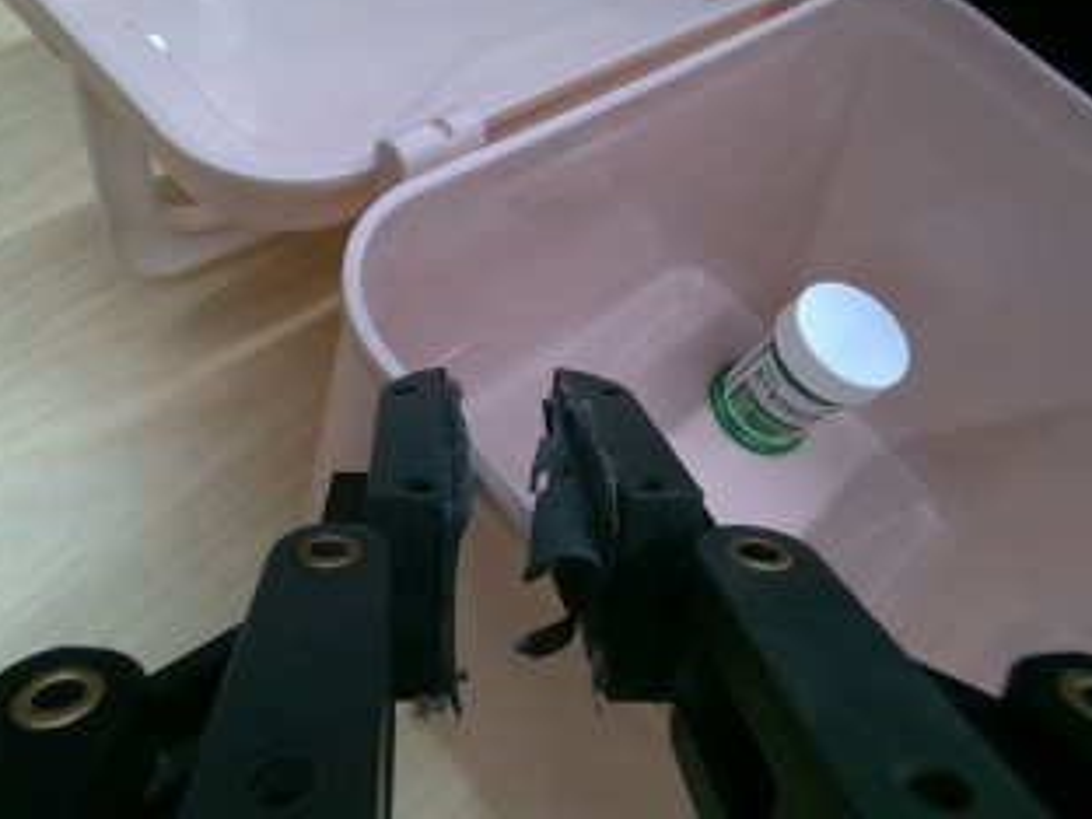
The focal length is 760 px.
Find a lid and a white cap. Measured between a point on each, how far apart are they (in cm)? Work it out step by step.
Lid: pixel (260, 75), depth ≈ 18.3 cm
White cap: pixel (838, 334), depth ≈ 24.0 cm
Offset in the image plane ≈ 18.0 cm
Depth offset = 24.0 − 18.3 = 5.7 cm
Straight-line distance = √(offset in the image plane² + depth offset²) = √(18.0² + 5.7²) = 18.9 cm
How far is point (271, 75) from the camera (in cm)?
18.4
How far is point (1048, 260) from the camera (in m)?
0.225
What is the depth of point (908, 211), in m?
0.247
